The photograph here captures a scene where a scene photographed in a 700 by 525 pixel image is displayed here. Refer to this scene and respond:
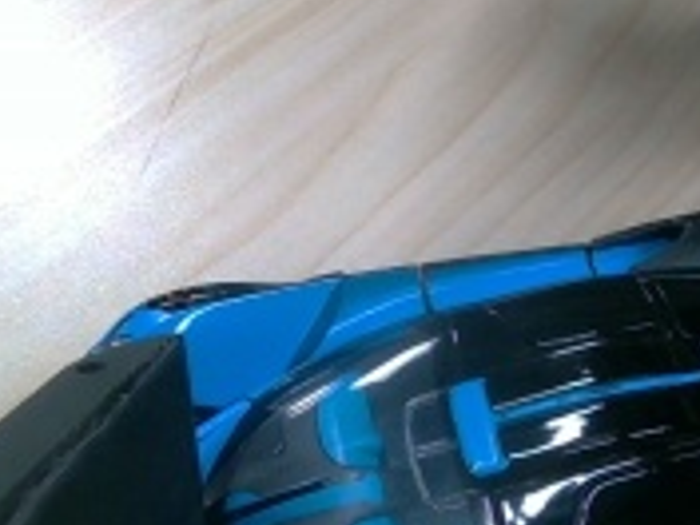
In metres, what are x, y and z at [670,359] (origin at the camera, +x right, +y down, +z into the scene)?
(0.036, 0.011, 0.094)

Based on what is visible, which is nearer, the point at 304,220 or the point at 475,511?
the point at 475,511

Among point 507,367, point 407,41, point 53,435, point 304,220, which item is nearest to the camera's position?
point 53,435

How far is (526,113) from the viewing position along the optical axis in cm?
17.2

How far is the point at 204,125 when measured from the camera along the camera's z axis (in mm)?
175

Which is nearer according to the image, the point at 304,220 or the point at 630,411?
the point at 630,411

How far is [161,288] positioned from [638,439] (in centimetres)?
8.9

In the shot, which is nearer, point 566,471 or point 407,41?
point 566,471

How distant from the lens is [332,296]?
11.5cm

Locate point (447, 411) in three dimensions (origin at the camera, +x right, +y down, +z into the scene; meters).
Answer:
(0.011, 0.017, 0.094)

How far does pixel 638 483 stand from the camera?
8.6 cm

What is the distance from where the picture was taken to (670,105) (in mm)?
171

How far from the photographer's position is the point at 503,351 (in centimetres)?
9.9

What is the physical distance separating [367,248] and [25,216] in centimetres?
6.1

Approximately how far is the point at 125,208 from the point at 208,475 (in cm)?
7.2

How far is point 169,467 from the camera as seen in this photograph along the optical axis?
0.084 meters

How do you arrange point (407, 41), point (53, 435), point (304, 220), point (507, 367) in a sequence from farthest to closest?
point (407, 41) → point (304, 220) → point (507, 367) → point (53, 435)

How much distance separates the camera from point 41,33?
0.196 m

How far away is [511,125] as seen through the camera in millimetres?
170

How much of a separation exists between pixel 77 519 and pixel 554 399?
4.9cm

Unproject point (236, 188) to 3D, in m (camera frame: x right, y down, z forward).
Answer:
(-0.020, -0.013, 0.164)

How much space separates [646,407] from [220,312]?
54 mm

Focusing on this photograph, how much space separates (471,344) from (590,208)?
0.208ft
